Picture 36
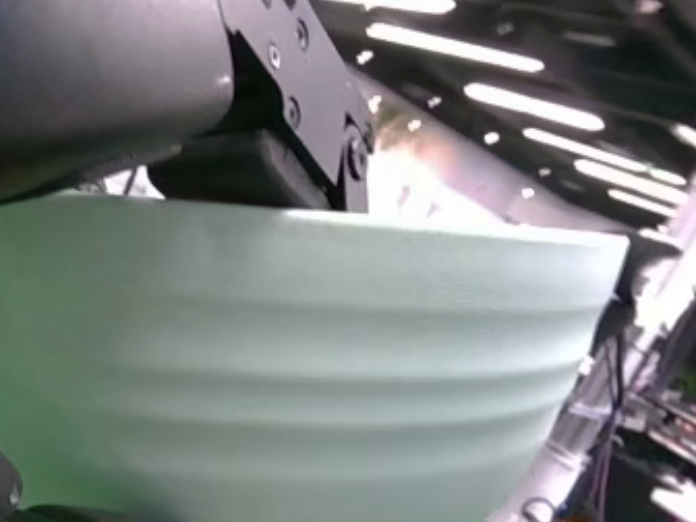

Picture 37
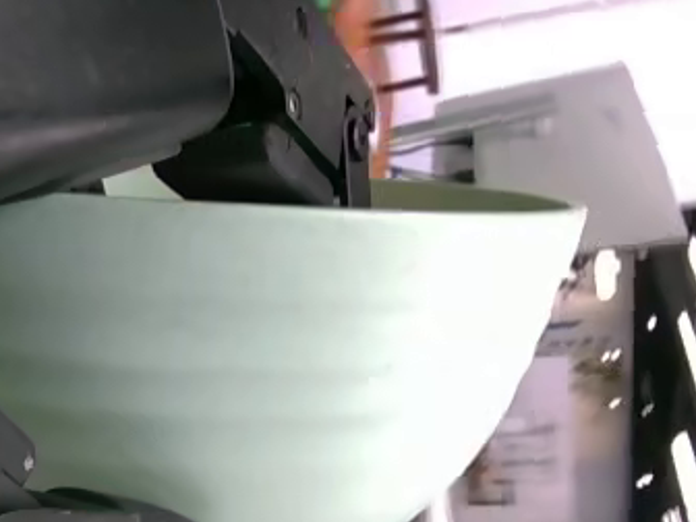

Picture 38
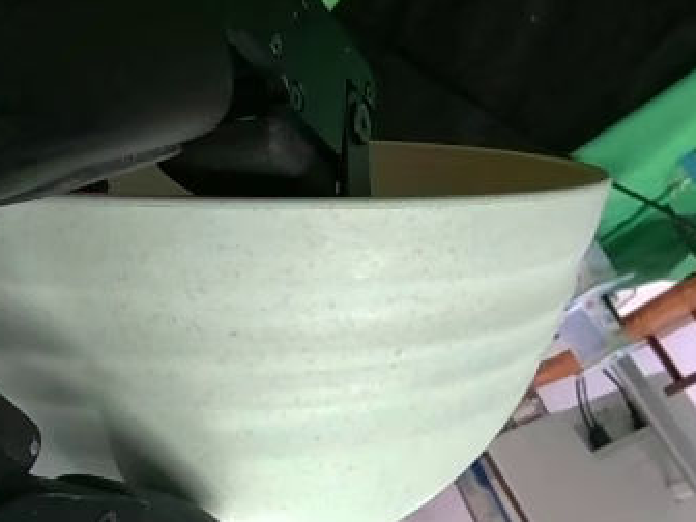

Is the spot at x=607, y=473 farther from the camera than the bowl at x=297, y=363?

yes

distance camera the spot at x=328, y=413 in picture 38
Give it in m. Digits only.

0.10

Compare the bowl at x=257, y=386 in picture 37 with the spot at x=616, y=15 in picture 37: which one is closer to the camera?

bowl at x=257, y=386 in picture 37

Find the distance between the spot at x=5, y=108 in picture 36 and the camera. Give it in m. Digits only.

0.07

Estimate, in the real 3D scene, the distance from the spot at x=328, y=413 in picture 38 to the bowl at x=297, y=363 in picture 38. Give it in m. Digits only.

0.01

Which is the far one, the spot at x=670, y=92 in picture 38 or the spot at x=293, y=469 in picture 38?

spot at x=670, y=92 in picture 38

